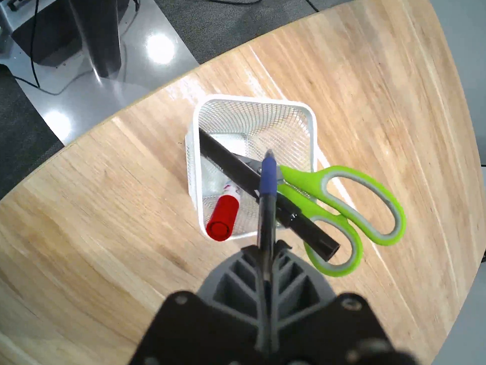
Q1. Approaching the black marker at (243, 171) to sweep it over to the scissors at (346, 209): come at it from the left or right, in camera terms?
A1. left

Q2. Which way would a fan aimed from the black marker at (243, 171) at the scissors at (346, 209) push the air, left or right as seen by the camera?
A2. right

